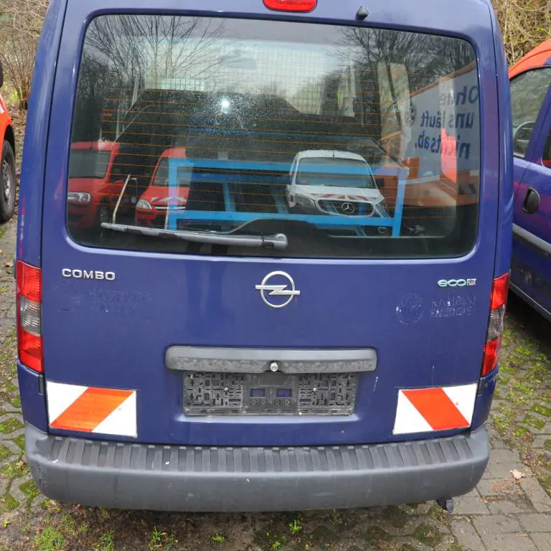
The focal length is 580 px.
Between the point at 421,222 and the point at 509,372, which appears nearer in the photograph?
the point at 421,222

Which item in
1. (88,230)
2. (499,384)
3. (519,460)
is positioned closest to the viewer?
(88,230)

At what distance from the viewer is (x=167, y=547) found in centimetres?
254

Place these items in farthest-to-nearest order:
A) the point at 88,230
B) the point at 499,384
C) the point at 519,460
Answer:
the point at 499,384, the point at 519,460, the point at 88,230

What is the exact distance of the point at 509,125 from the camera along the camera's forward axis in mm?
2115

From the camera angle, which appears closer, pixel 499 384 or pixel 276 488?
pixel 276 488

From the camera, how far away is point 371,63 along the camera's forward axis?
6.49 ft

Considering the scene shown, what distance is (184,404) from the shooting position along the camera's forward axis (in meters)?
2.15

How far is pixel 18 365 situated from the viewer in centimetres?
222

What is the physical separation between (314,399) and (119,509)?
1211 mm

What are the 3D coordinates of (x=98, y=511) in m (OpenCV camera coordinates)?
(-0.83, 1.10, 2.72)

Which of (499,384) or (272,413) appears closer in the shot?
(272,413)

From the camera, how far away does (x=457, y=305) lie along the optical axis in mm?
2182

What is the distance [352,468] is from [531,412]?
7.06 ft

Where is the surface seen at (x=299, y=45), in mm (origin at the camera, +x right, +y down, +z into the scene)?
(80, -761, 1928)

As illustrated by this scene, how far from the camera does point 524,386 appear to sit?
13.6ft

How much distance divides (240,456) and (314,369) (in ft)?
1.42

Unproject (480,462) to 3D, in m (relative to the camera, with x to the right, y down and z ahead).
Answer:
(0.81, 0.74, 2.29)

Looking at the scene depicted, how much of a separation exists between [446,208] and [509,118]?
1.28ft

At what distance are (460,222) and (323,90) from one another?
70 centimetres

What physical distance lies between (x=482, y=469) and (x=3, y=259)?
202 inches

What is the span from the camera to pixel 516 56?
34.2ft

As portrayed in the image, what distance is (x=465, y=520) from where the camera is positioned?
9.25 ft
